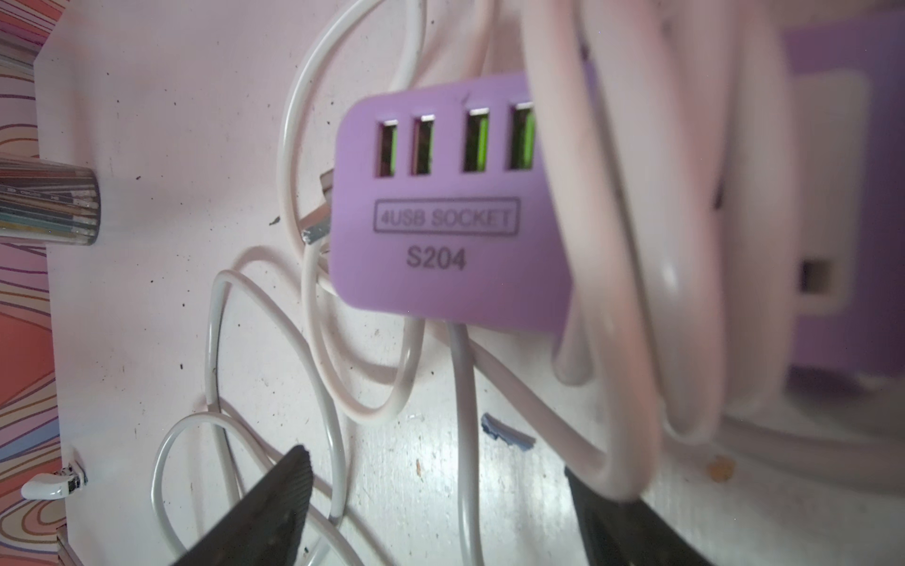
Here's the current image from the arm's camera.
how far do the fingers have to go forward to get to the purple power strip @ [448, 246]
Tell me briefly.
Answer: That'd be 0.2 inches.
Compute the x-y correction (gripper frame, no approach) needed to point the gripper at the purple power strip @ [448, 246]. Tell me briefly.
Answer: Shift 0.1 inches to the right and 2.5 inches up.
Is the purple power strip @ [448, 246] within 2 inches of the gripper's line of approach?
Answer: no
